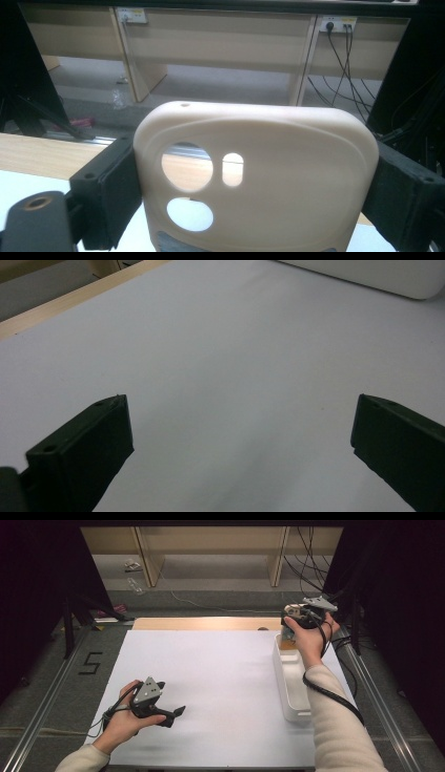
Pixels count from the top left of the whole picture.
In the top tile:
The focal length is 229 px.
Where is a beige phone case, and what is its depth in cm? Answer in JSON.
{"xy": [257, 177], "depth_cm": 7.7}
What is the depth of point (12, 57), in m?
1.090
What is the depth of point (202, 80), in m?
2.100
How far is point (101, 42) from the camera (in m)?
1.522
